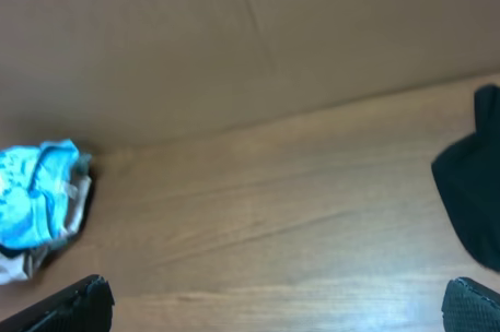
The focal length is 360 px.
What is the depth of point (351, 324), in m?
0.528
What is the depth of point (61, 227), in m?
0.729
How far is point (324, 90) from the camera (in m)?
0.731
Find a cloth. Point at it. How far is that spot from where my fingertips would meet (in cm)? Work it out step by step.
Where the fingertips would meet: at (276, 295), depth: about 9.5 cm
Cloth: at (19, 204), depth: about 70.6 cm
Ahead = object depth - fingertip depth = 70.6 - 9.5 = 61.1 cm
Right of the fingertips: about -51.8 cm
Down from the fingertips: about 4.4 cm
Straight-line distance = sqrt(ahead^2 + right^2 + down^2) = sqrt(61.1^2 + (-51.8)^2 + 4.4^2) = 80.2 cm
